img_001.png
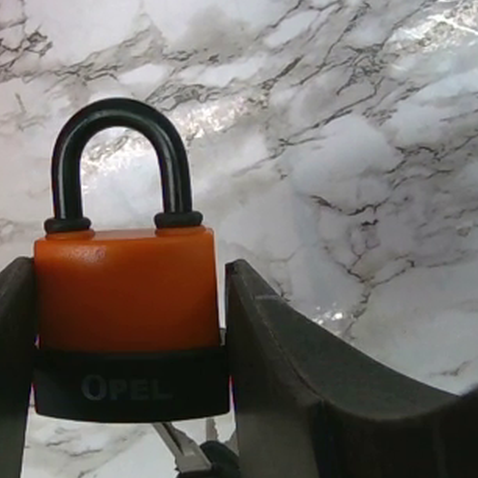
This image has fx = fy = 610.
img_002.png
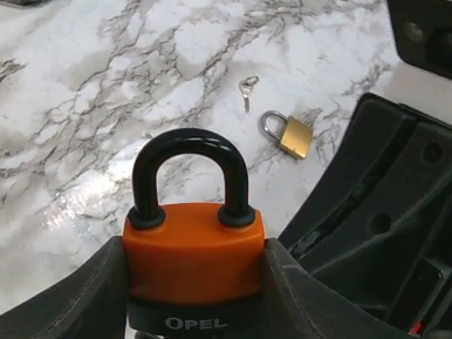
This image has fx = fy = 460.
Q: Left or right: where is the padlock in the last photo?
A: right
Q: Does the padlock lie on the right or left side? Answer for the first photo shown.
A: left
